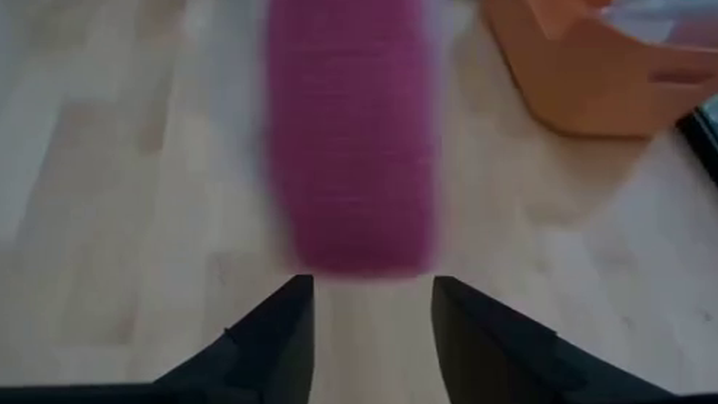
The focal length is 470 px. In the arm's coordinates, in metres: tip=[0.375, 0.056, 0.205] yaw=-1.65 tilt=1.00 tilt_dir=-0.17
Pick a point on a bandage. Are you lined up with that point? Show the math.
Bandage: at (348, 122)
Going straight down, the gripper lands at: (375, 292)
Offset right in the image ~ -0.013 m
Offset up in the image ~ 0.020 m
Image right, in the arm's axes = (cos(yaw), sin(yaw)) = (cos(-1.65), sin(-1.65)) = (-0.079, -0.997)
Image up, in the arm's axes = (-sin(yaw), cos(yaw)) = (0.997, -0.079)
Move = offset right * image right + offset up * image up = -0.013 * (-0.079, -0.997) + 0.020 * (0.997, -0.079) = (0.021, 0.011) m
New position = tip + move = (0.375, 0.056) + (0.021, 0.011) = (0.396, 0.067) m
Length of the move = sqrt(0.021**2 + 0.011**2) = 0.024 m
Lined up (within 0.02 m)? 0.024 >= 0.02, so no
